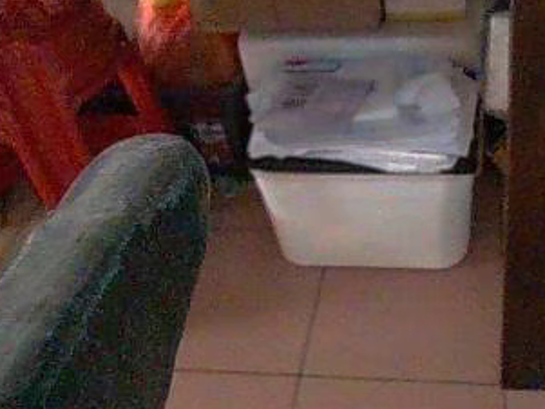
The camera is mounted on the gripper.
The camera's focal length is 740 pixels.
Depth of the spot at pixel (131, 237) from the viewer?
78mm

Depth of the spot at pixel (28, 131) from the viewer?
956mm

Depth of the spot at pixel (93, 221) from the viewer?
80mm

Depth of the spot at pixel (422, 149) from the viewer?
953mm

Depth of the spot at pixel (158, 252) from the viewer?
85mm

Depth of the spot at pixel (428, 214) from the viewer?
1037mm

